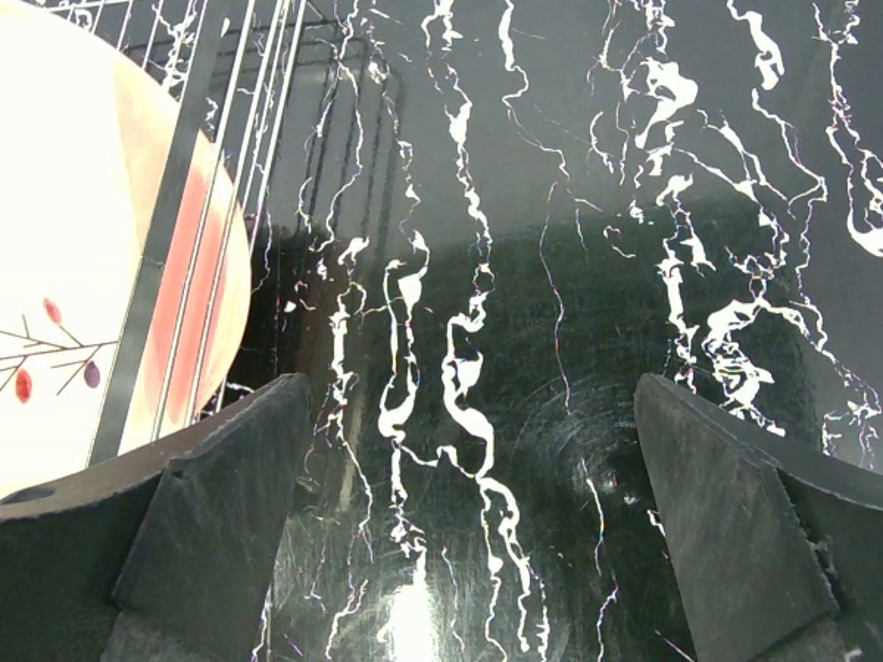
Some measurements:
Lining my fingers up with the pink plate seen at (74, 250) takes a sideways move of 18.5 centimetres to the left.
The along-axis distance from the fingertips to the pink plate seen at (74, 250) works out to 11.3 centimetres.
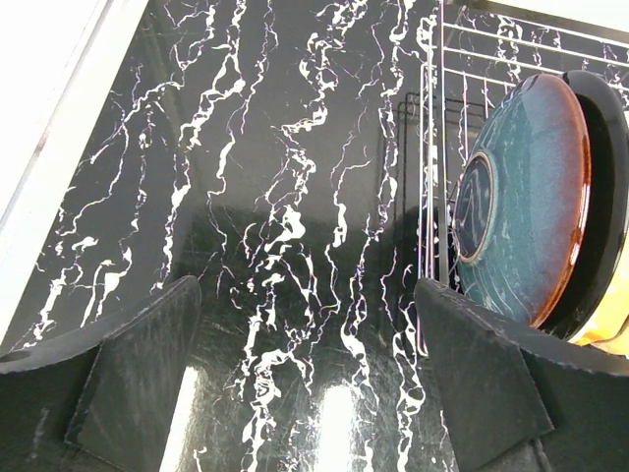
Lining my fingers up with the teal glazed plate seen at (521, 197) takes a sideways move of 13.7 centimetres to the right.
The along-axis distance from the fingertips to the black plate seen at (611, 167) works out to 9.4 centimetres.
